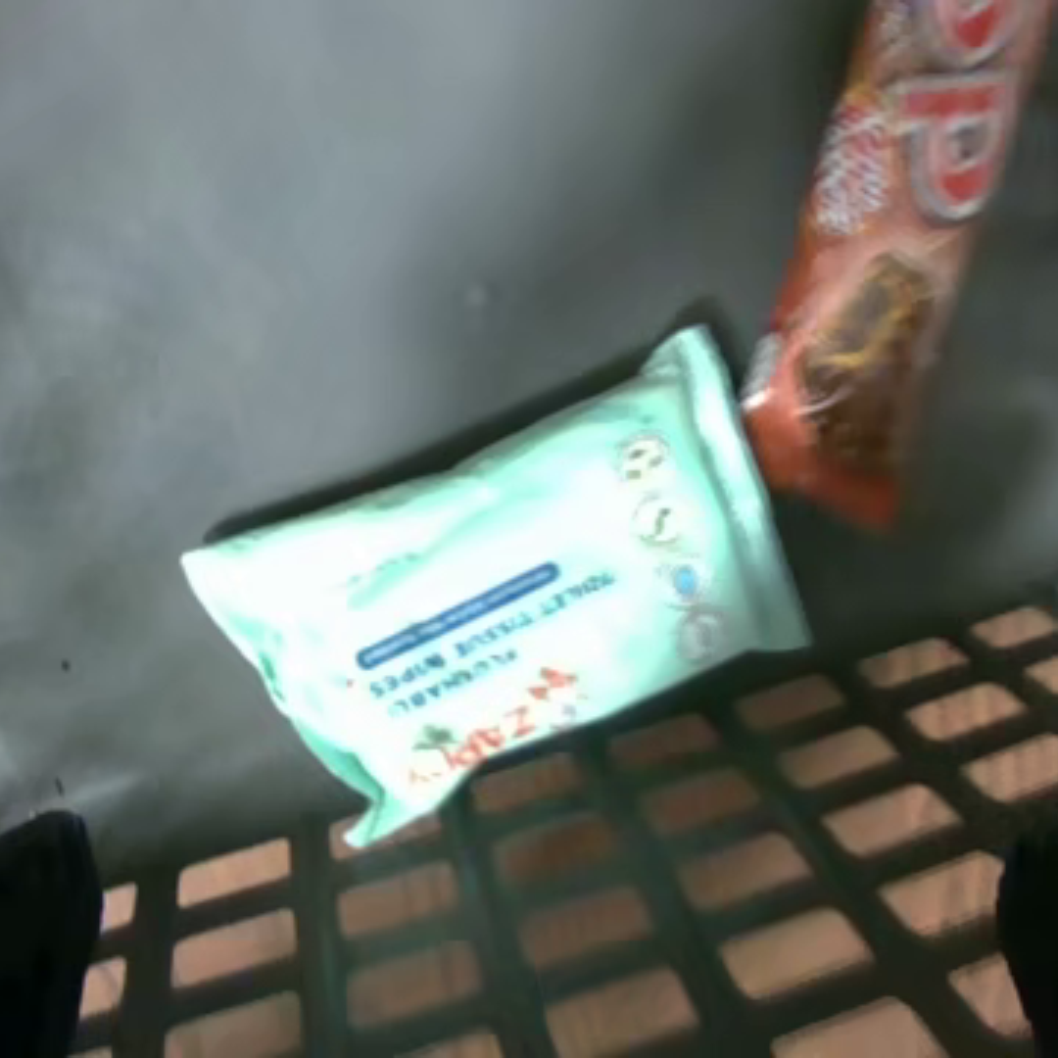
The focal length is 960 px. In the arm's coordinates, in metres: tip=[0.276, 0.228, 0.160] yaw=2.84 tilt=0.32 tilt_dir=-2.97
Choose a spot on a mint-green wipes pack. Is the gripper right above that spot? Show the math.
Mint-green wipes pack: at (486, 603)
Going straight down, the gripper lands at: (377, 518)
Error right in the picture: about 0.021 m
Error up in the picture: about -0.018 m
Picture right, in the arm's axes = (cos(yaw), sin(yaw)) = (cos(2.84), sin(2.84)) = (-0.955, 0.297)
Picture up, in the arm's axes = (-sin(yaw), cos(yaw)) = (-0.297, -0.955)
Move = error right * picture right + error up * picture up = 0.021 * (-0.955, 0.297) + (-0.018) * (-0.297, -0.955) = (-0.015, 0.023) m
Goal = tip + move = (0.276, 0.228) + (-0.015, 0.023) = (0.261, 0.251) m
Length of the move = sqrt((-0.015)^2 + 0.023^2) = 0.027 m
Lined up (within 0.02 m)? 0.027 >= 0.02, so no
